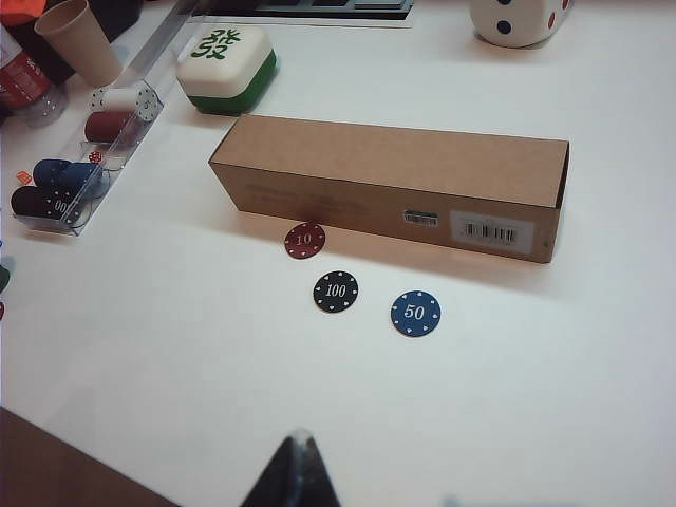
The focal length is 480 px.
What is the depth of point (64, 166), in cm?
53.7
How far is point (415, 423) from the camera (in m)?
0.329
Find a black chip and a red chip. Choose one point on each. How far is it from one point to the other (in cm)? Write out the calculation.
Black chip: at (336, 289), depth ≈ 40.1 cm
Red chip: at (306, 238), depth ≈ 43.9 cm
Gap in the image plane ≈ 5.2 cm
Depth gap = 43.9 − 40.1 = 3.8 cm
Straight-line distance = √(gap in the image plane² + depth gap²) = √(5.2² + 3.8²) = 6.4 cm
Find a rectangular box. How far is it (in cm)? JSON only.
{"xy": [480, 192], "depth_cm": 34.0}
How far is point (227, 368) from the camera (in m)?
0.387
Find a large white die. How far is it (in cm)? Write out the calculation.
Pixel: (510, 23)
Opposite edges: (473, 23), (561, 23)
Size in pixels = 561 − 473 = 88 px
Physical size ≈ 8.9 cm
Distance = focal length × physical size / size in pixels = 480 × 8.9 / 88 = 48.5 cm
